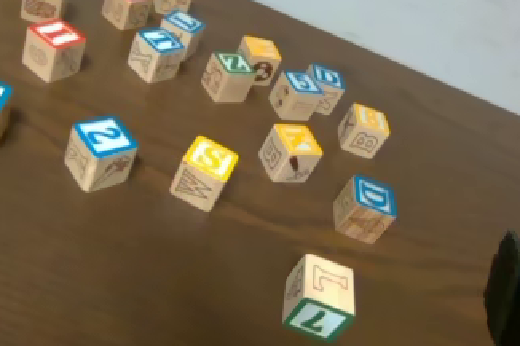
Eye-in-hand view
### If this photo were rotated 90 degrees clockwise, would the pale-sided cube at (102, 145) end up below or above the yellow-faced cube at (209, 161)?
above

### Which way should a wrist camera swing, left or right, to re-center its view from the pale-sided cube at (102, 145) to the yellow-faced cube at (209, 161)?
right

